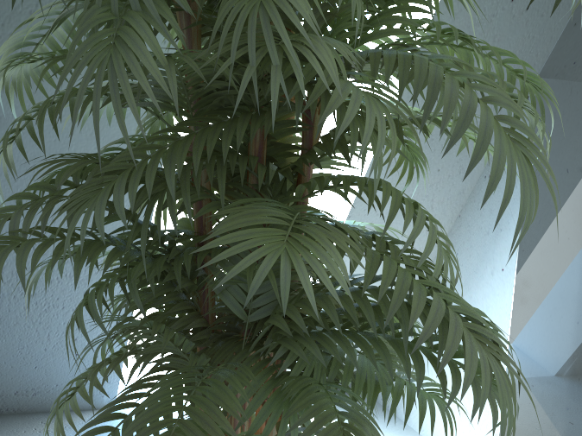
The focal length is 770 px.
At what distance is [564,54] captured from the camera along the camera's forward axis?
2267 millimetres

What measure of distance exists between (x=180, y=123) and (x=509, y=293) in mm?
1685

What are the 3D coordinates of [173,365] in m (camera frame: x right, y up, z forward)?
(-0.18, -0.23, 1.17)

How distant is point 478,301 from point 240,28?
2.05 m

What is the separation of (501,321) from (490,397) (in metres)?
1.62

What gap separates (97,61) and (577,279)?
176cm

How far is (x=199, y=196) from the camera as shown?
1.01 meters

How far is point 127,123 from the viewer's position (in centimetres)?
214

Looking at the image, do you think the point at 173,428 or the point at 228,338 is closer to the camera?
the point at 173,428

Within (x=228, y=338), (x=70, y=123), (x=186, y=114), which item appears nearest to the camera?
(x=186, y=114)

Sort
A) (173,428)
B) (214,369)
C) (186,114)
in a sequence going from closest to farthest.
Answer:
(173,428), (214,369), (186,114)

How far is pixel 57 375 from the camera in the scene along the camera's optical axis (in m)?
2.85

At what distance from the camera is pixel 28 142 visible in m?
2.10

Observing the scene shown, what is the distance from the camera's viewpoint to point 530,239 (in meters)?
2.39

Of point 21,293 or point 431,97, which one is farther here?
point 21,293

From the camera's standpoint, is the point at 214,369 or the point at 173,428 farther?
the point at 214,369

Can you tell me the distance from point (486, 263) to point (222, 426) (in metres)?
1.88

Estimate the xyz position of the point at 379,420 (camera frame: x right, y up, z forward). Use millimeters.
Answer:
(363, -828, 3109)

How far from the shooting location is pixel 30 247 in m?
1.01

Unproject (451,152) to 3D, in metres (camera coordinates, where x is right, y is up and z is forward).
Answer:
(0.53, 0.22, 2.53)

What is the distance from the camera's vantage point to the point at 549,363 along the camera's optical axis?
229cm

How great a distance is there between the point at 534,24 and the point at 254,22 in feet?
5.56

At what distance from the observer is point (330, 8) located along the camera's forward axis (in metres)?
1.12
